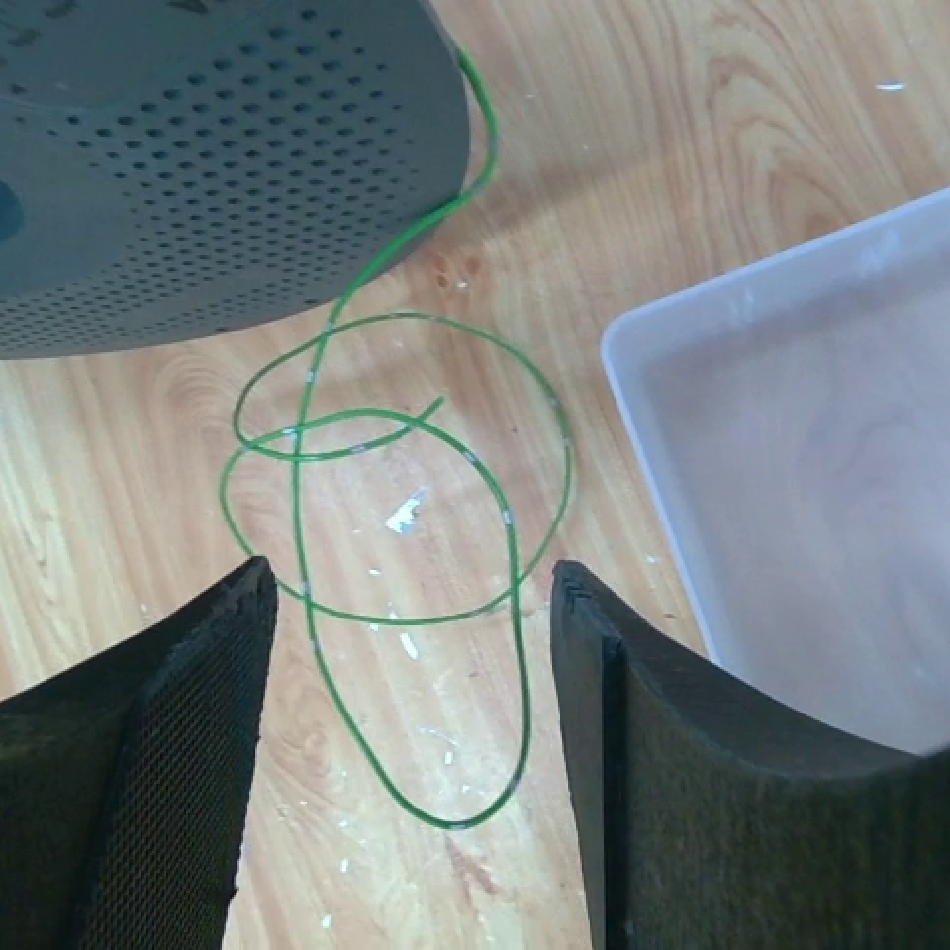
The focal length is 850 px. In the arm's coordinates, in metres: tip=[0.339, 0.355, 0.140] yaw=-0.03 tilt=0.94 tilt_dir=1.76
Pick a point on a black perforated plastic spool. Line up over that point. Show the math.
Black perforated plastic spool: at (163, 159)
Where the gripper would land: (544, 549)
Error right in the image ≈ -0.025 m
Error up in the image ≈ 0.063 m
Image right, in the arm's axes = (cos(yaw), sin(yaw)) = (cos(-0.03), sin(-0.03)) = (1.000, -0.030)
Image up, in the arm's axes = (-sin(yaw), cos(yaw)) = (0.030, 1.000)
Move = error right × image right + error up × image up = -0.025 × (1.000, -0.030) + 0.063 × (0.030, 1.000) = (-0.023, 0.064) m
Target = tip + move = (0.339, 0.355) + (-0.023, 0.064) = (0.316, 0.419) m
Distance to move = √((-0.023)² + 0.064²) = 0.068 m
Lined up already (within 0.02 m)? 0.068 ≥ 0.02, so no
